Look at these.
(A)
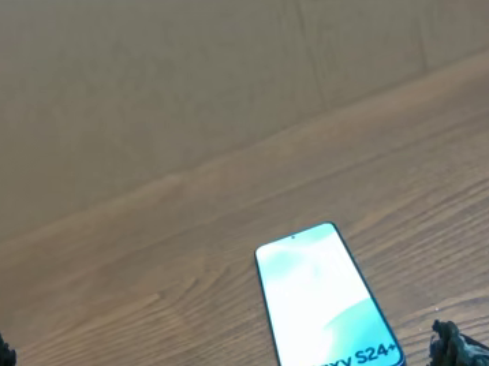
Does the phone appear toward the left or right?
right
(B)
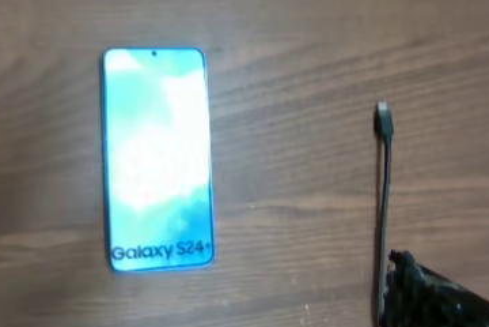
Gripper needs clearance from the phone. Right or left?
right
